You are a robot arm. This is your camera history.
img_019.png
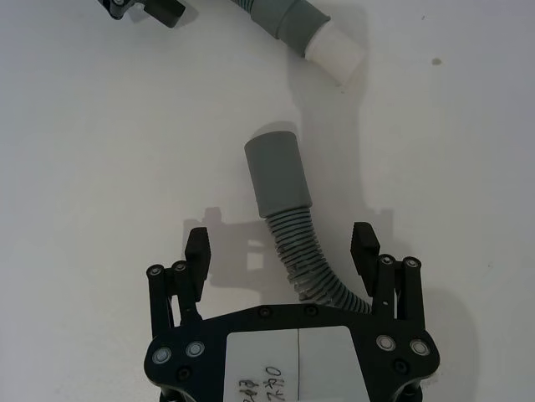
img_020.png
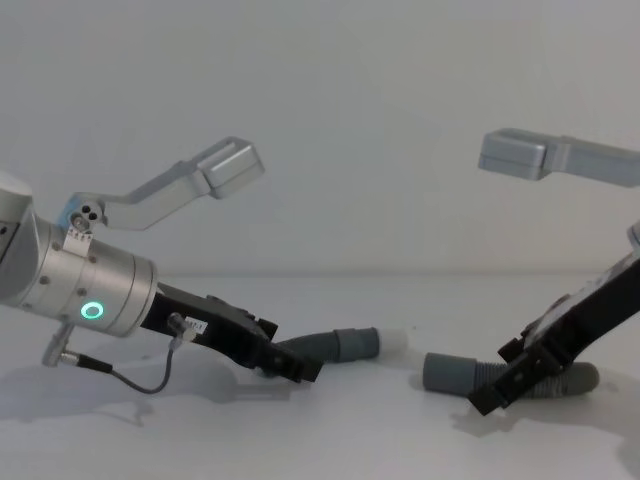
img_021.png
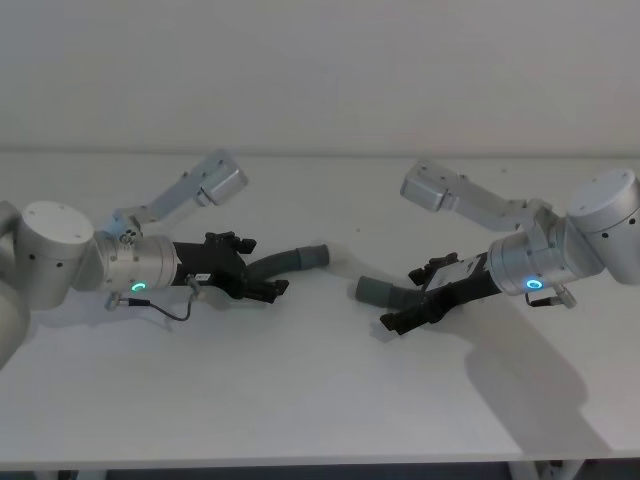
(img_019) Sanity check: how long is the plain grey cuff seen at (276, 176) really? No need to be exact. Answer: 4 centimeters
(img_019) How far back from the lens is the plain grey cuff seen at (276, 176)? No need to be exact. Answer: 15 centimeters
